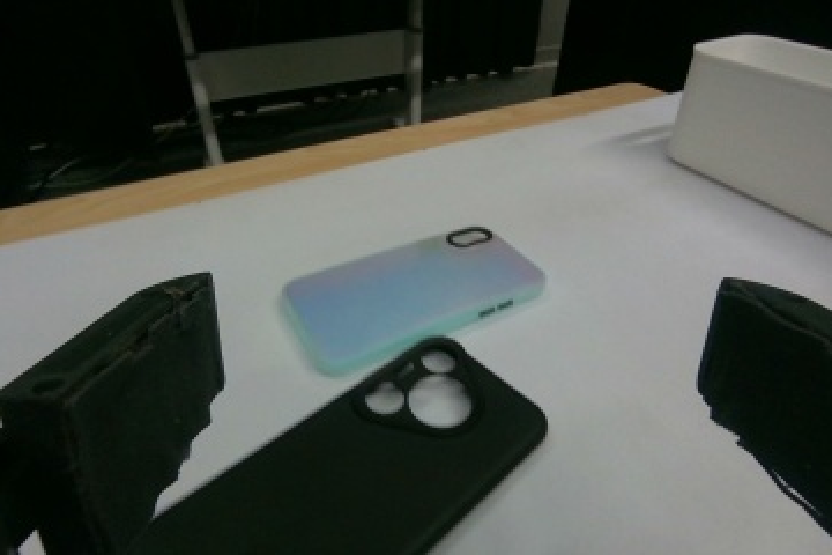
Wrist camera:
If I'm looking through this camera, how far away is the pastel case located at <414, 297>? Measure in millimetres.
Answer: 286 millimetres
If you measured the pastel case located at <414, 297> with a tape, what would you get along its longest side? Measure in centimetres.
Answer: 14.8 centimetres
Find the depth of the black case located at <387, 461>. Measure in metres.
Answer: 0.205 metres
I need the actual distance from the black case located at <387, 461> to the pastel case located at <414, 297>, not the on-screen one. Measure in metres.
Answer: 0.105 metres
